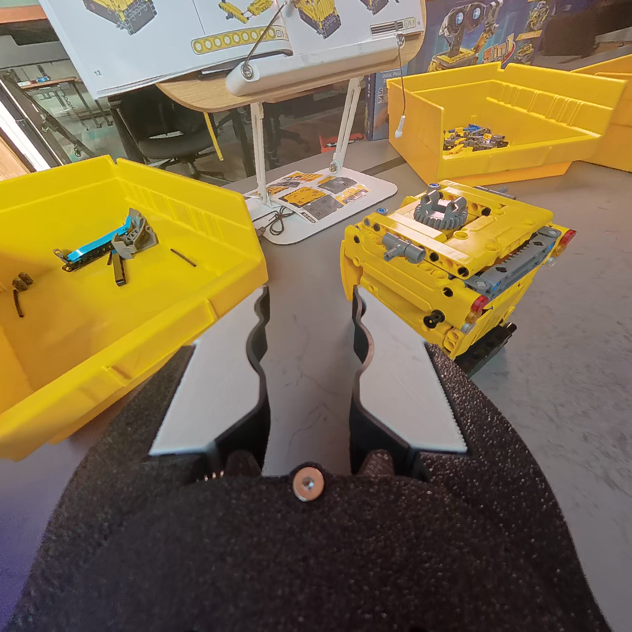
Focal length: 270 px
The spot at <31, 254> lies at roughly 32.4 centimeters from the camera.
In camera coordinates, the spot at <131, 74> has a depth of 21.2 centimeters.
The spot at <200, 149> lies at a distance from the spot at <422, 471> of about 230.2 centimeters.
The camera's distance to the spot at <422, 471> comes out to 6.1 centimeters.
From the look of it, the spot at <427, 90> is 50.9 centimeters from the camera.
